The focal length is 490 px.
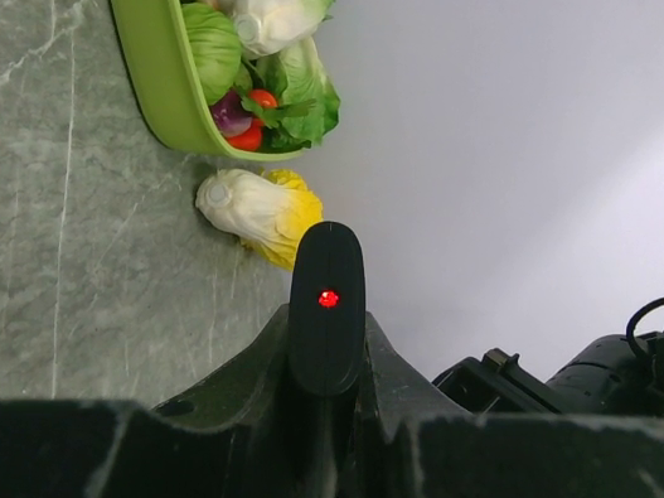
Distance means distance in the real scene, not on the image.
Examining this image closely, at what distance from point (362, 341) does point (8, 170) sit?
1.120 ft

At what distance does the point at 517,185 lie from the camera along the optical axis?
29.53 inches

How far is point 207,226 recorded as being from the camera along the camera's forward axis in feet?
1.948

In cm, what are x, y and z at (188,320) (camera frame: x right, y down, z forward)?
(-15.1, 7.6, 52.3)

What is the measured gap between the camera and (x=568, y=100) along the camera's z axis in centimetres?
71.9

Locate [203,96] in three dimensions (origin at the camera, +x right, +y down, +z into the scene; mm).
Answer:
(-117, -139, 458)

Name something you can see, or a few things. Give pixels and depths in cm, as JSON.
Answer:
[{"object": "remote control", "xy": [326, 270], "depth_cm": 9.8}, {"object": "grey marbled table", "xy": [39, 207], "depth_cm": 36.0}, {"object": "yellow-white cabbage", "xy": [258, 211], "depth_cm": 57.6}]

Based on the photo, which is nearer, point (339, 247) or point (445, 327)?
point (339, 247)

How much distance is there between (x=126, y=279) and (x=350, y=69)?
0.510m

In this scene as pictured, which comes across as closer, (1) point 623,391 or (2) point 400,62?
(1) point 623,391

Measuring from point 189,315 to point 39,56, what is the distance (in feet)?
0.886

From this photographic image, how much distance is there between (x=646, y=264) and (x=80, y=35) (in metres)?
0.782

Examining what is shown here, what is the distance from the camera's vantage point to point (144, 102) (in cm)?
48.8

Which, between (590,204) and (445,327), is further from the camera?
(445,327)

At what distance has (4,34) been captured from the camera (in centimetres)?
35.6

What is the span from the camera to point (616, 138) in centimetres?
71.0

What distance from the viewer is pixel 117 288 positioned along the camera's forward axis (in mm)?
426

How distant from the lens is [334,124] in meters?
0.756
